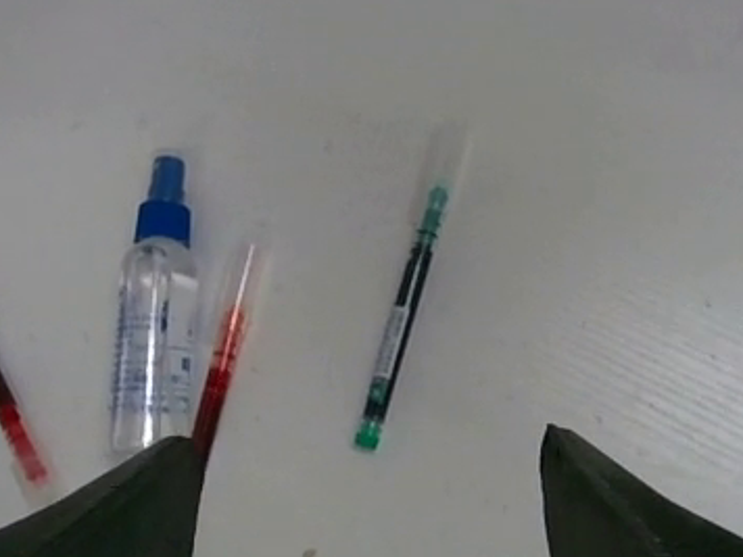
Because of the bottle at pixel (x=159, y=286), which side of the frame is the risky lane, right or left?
Left
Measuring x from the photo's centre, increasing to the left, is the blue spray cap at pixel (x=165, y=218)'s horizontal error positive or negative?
Positive
